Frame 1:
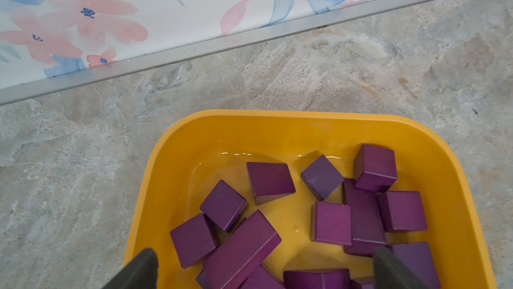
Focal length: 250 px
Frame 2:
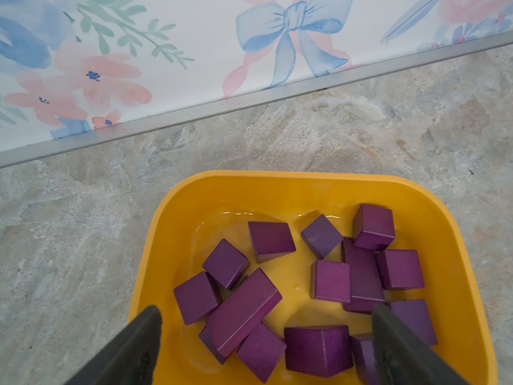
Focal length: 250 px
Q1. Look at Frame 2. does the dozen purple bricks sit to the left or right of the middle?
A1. right

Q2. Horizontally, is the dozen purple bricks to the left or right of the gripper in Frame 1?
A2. right

